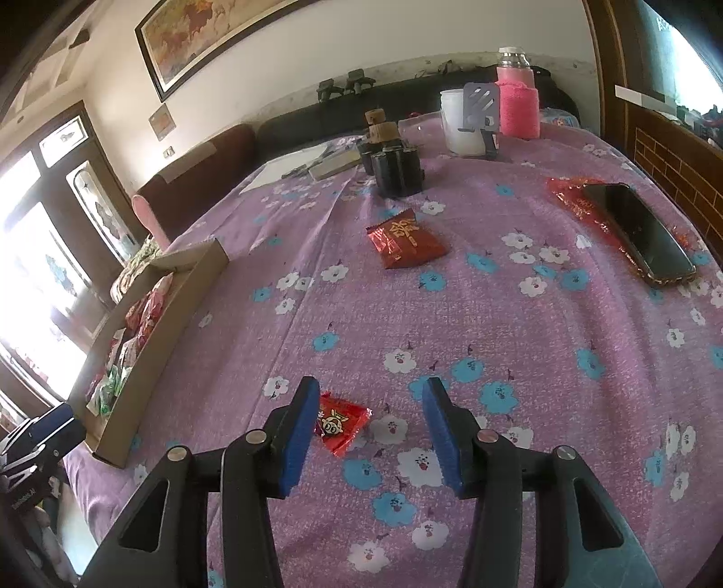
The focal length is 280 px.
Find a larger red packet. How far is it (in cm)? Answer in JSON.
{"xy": [407, 242], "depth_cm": 22.7}
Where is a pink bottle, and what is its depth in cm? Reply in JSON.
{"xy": [518, 102], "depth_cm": 32.3}
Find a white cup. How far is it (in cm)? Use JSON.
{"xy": [459, 122], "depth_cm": 32.0}
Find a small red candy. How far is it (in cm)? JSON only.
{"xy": [344, 423], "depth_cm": 14.1}
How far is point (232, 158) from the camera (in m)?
1.41
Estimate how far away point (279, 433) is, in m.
0.08
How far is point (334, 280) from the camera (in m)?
0.24
